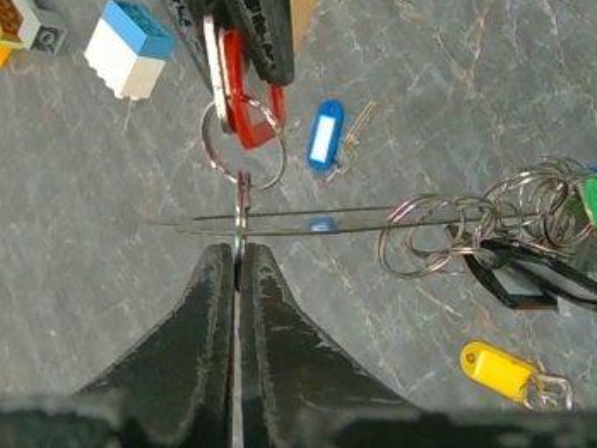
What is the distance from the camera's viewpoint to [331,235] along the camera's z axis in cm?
49.9

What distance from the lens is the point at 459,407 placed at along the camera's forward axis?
444 millimetres

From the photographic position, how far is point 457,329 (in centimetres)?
44.3

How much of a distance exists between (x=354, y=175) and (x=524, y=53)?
0.13m

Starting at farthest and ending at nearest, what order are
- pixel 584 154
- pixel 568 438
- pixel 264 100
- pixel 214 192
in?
pixel 214 192 → pixel 584 154 → pixel 264 100 → pixel 568 438

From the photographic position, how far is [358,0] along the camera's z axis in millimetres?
478

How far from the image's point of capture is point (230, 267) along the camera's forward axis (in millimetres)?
128

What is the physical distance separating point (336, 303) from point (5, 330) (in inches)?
17.23

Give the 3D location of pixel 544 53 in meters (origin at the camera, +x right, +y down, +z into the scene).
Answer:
(0.133, -0.093, 0.403)

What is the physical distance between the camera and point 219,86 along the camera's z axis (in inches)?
5.02

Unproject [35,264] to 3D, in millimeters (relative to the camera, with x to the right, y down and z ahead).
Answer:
(-266, 40, 734)

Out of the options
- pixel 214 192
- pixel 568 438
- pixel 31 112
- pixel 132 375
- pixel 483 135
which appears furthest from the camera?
pixel 31 112

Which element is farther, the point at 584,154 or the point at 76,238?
the point at 76,238

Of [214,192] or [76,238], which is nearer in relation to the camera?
[214,192]

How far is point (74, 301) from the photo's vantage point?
691 mm

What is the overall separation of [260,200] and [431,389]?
0.577ft

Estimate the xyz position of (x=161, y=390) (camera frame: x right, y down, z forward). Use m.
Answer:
(-0.014, 0.017, 0.078)

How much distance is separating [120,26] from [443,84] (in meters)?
0.28

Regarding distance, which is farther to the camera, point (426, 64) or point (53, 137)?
point (53, 137)

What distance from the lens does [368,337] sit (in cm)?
48.3

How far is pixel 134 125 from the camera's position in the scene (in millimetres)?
626

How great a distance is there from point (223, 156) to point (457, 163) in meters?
0.19

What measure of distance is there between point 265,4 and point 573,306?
12.81 inches
